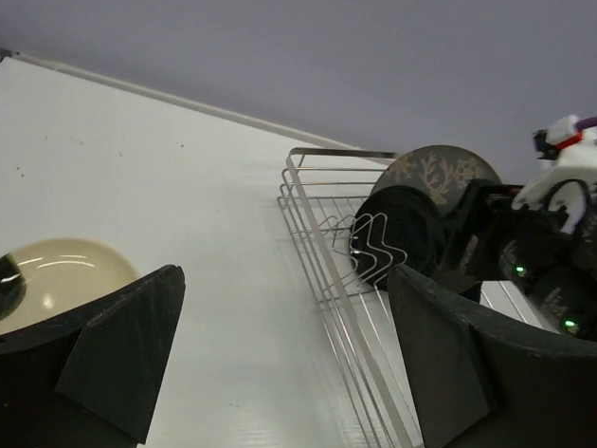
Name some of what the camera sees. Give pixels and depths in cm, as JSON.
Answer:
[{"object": "cream plate", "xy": [61, 271], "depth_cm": 39.2}, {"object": "rack", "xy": [316, 233], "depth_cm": 44.8}]

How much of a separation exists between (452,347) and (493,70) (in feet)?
2.253

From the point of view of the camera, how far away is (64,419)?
0.250 ft

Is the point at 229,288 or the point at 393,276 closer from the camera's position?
the point at 393,276

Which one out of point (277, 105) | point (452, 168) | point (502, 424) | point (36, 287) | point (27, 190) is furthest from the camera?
point (277, 105)

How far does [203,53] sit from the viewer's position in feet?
1.907

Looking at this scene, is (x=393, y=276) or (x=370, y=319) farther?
(x=370, y=319)

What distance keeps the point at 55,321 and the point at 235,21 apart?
0.558 m

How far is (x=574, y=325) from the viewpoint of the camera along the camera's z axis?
9.84 inches

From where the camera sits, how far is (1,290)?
1.172 ft

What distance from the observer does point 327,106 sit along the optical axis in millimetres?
678

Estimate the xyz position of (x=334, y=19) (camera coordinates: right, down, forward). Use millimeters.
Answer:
(54, -302, 550)

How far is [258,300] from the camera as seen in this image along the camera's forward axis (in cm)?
46.5

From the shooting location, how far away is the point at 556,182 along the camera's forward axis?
29.4cm

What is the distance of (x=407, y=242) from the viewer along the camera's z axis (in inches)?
19.69

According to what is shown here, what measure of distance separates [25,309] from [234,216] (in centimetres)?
26.1

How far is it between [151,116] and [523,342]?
0.600 meters

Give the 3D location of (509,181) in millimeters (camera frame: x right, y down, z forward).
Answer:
(507, -101, 884)
